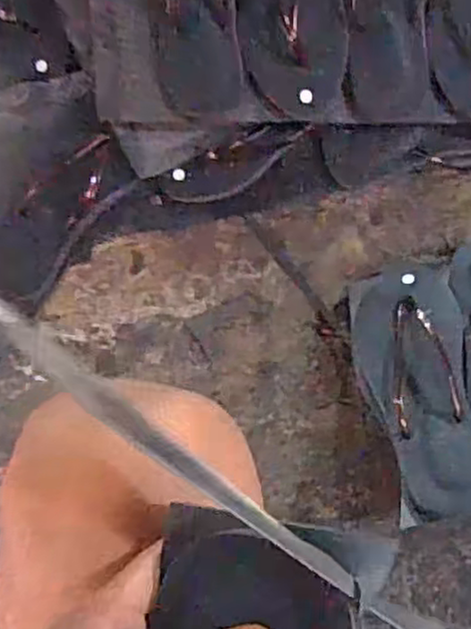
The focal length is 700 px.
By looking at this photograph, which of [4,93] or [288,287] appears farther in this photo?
[4,93]

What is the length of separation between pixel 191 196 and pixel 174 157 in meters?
0.042

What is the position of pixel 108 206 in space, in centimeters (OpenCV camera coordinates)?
(-12.7, -10.9, 78.3)

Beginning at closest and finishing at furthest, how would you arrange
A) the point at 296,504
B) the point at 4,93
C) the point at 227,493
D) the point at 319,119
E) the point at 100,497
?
the point at 227,493 < the point at 100,497 < the point at 296,504 < the point at 319,119 < the point at 4,93

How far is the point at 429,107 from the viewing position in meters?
0.700

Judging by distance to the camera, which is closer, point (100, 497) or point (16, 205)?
point (100, 497)

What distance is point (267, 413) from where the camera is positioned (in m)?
0.694

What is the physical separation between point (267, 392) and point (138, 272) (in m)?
0.194

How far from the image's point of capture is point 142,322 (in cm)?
76.6

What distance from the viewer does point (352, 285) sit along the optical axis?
711 millimetres

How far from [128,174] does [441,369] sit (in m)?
0.393

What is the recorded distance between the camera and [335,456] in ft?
2.204

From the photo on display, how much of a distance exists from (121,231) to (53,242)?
0.070 metres

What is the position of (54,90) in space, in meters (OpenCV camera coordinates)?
(-0.180, -0.226, 0.793)

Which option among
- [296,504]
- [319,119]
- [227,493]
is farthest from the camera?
[319,119]

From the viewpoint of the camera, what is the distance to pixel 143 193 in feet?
2.559

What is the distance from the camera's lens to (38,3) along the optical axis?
31.25 inches

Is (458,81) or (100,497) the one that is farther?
(458,81)

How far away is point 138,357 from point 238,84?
29.4 centimetres

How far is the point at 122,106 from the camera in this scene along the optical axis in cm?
76.4

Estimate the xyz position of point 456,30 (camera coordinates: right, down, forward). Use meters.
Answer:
(0.211, -0.266, 0.673)

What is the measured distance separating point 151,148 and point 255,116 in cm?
11.2

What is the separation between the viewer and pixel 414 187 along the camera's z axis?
714 mm
